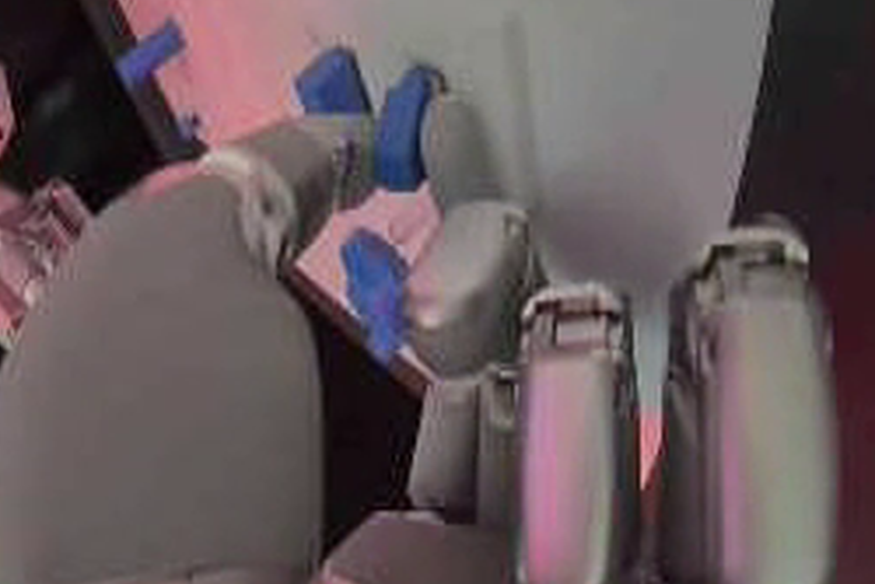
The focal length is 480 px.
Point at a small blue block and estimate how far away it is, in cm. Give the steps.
Location: (334, 85)
Endpoints: (295, 80), (362, 80)
Apparent size = 362 - 295 = 67 px
Real size ~ 2.1 cm
Depth = focal length * real size / apparent size = 480 * 2.1 / 67 = 15.0 cm
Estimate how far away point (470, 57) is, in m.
0.111
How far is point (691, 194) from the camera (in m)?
0.093
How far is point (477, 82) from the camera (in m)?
0.115
